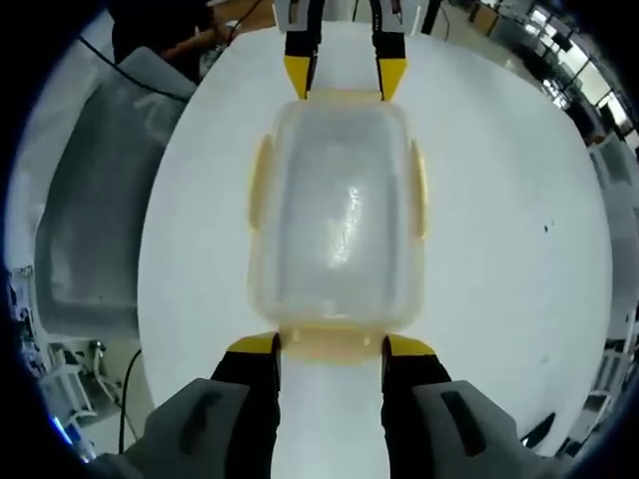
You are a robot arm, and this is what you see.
Which is further off, the surface at (382,77) or the surface at (216,117)?
Answer: the surface at (216,117)
The surface at (470,114) — depth?
Answer: 8.8 inches
Between the surface at (461,183) and the surface at (335,348), what's closest to the camera?
Answer: the surface at (335,348)
Out of the surface at (203,249) and the surface at (262,354), which is closer in?
Answer: the surface at (262,354)
